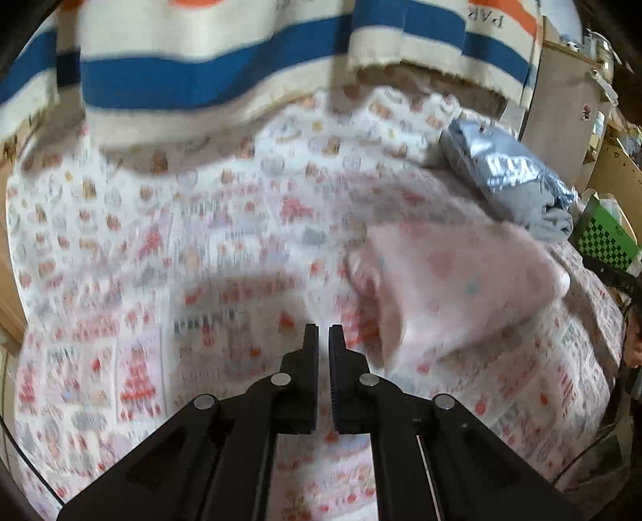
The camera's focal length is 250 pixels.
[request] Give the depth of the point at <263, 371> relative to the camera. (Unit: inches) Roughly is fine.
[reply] 6 in
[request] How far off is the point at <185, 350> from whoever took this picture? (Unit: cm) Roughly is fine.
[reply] 15 cm
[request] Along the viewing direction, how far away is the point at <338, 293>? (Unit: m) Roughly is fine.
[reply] 0.20 m
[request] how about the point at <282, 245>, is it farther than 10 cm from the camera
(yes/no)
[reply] Yes
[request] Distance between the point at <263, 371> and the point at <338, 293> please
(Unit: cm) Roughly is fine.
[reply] 9 cm
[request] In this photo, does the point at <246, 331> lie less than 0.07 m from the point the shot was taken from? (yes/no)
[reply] No
